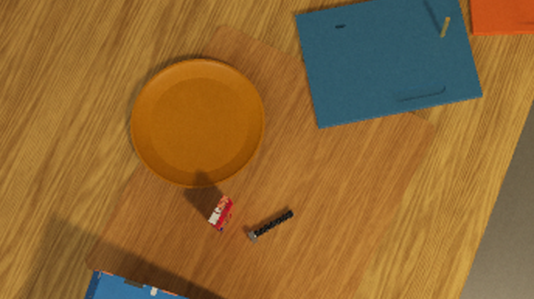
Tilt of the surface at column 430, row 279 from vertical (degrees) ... 90°
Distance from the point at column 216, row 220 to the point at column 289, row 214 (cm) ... 9.8 cm
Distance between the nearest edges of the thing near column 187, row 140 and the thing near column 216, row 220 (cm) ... 2.6 cm
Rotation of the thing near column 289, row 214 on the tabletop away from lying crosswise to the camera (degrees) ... 30°
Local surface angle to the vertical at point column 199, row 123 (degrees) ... 90°
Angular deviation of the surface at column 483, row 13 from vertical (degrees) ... 90°
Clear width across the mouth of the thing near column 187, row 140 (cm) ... 16.0 cm
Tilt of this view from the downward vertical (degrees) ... 15°
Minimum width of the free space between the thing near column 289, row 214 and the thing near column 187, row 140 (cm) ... 6.5 cm
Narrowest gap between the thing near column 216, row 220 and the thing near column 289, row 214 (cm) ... 2.6 cm
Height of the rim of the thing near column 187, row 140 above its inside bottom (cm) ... 0.9 cm
